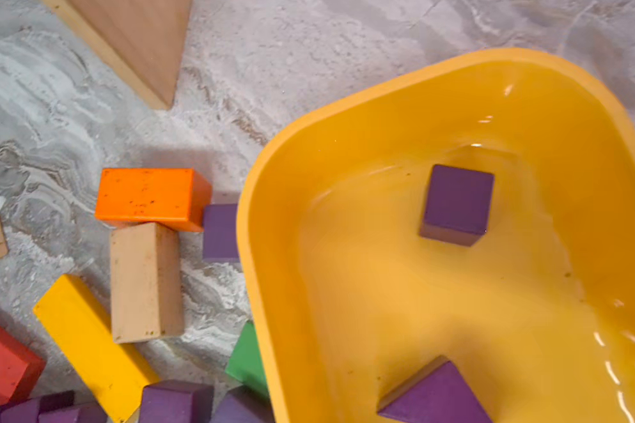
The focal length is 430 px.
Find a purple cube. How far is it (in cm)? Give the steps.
Location: (457, 204)
Edge pixels: (426, 200), (490, 212)
Size in the image = √((490 - 426)² + (212 - 200)²) = 65 px
Physical size ≈ 3.0 cm
Depth = focal length × physical size / size in the image = 430 × 3.0 / 65 = 19.8 cm
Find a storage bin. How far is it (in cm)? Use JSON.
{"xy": [261, 261], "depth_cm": 19.7}
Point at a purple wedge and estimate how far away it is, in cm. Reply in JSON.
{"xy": [446, 407], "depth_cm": 19.2}
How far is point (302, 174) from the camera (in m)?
0.222
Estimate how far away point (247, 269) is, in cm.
18.7
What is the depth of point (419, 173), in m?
0.241
